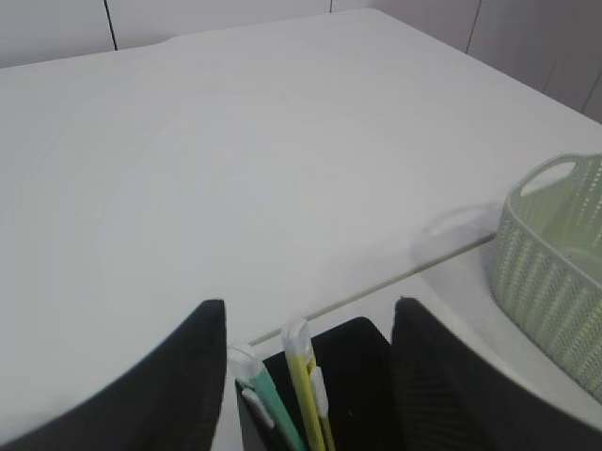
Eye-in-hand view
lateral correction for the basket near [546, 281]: Right
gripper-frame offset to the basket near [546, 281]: 15.5 cm to the right, 7.8 cm down, 16.4 cm forward
